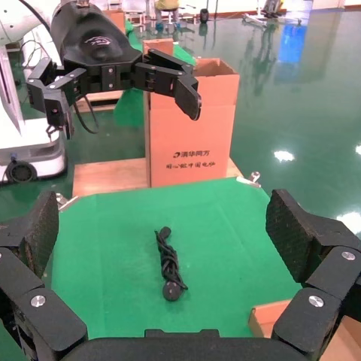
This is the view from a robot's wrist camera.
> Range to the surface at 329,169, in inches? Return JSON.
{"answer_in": 82.7}
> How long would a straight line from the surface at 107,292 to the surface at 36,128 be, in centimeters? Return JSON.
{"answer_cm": 169.7}
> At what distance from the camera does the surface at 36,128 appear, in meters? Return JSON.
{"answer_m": 2.041}
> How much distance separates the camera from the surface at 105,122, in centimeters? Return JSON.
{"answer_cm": 274.5}
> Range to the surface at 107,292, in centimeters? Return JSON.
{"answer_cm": 64.7}
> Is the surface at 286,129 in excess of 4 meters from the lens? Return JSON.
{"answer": false}
